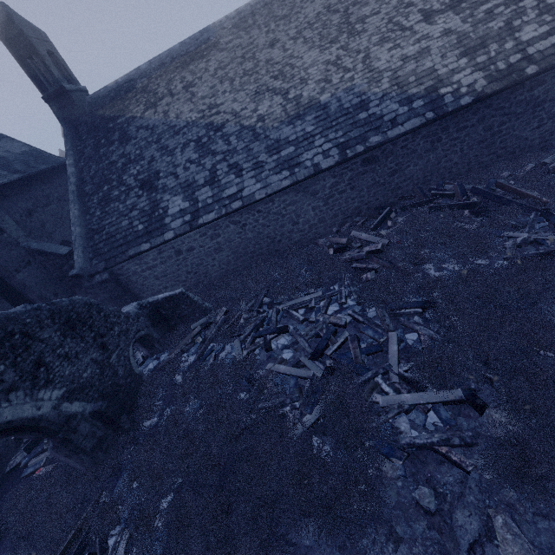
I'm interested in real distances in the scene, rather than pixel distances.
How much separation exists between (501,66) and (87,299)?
1483cm

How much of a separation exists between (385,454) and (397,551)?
119 centimetres

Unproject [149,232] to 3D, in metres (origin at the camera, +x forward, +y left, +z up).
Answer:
(11.47, 5.29, 1.85)

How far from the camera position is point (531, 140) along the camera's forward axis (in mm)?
10070

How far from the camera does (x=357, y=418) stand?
5320mm

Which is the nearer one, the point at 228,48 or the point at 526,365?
the point at 526,365

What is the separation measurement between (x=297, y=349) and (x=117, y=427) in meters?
5.11

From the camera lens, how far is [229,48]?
483 inches

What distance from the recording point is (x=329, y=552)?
4246 millimetres

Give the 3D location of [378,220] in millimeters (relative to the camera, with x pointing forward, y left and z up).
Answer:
(10531, -3834, 2156)

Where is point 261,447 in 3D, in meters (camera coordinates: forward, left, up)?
(5.58, 0.32, -3.41)

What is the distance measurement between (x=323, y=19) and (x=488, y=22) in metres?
5.95

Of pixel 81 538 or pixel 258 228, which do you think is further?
pixel 258 228

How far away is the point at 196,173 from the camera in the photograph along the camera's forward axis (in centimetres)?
1140

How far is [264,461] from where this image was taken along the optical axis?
5.39 m

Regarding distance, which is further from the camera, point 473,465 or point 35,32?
point 35,32

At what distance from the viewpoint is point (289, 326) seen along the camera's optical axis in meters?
8.39

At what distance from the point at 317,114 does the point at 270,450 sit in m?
10.9

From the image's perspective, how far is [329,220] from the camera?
11.3 m

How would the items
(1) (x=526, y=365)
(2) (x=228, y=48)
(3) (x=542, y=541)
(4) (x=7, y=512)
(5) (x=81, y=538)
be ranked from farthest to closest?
(2) (x=228, y=48), (4) (x=7, y=512), (5) (x=81, y=538), (1) (x=526, y=365), (3) (x=542, y=541)

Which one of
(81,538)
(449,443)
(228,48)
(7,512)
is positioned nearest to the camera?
(449,443)

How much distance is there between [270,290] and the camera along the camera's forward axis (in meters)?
9.79

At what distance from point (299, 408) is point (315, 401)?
44 cm
